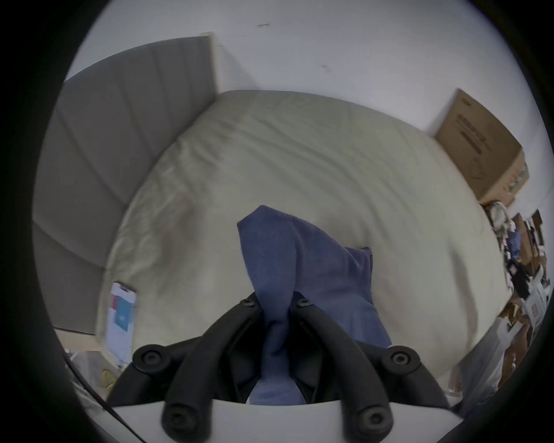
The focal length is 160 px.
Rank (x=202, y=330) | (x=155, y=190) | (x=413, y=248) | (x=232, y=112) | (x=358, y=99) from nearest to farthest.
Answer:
(x=202, y=330) → (x=413, y=248) → (x=155, y=190) → (x=232, y=112) → (x=358, y=99)

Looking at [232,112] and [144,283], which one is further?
[232,112]

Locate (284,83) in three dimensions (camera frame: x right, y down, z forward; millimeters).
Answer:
(37, -749, 673)

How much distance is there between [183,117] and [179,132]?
0.064m

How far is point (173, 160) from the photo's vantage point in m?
0.381

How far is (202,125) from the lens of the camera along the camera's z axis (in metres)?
0.486

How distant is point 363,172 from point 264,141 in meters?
0.280

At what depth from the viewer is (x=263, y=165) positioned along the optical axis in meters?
0.367

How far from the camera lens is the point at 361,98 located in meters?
0.683

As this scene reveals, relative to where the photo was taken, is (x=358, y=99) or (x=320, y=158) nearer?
(x=320, y=158)

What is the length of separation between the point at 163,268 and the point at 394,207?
1.664 feet

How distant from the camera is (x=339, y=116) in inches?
22.14

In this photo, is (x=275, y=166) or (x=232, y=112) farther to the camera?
(x=232, y=112)

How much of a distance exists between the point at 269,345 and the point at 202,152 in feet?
1.513

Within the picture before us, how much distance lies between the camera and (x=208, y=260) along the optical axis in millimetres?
254

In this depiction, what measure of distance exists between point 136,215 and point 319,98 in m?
0.917

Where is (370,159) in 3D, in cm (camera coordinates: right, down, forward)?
(27.4, -18.6, 41.3)

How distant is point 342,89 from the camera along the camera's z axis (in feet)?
2.173

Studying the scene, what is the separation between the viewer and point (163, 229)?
27.8cm

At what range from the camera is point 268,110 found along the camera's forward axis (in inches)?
21.43

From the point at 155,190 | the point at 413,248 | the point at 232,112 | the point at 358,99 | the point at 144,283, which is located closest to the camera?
the point at 144,283

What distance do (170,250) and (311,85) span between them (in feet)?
3.192

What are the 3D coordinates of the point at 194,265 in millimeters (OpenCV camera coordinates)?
(-140, 74, 248)
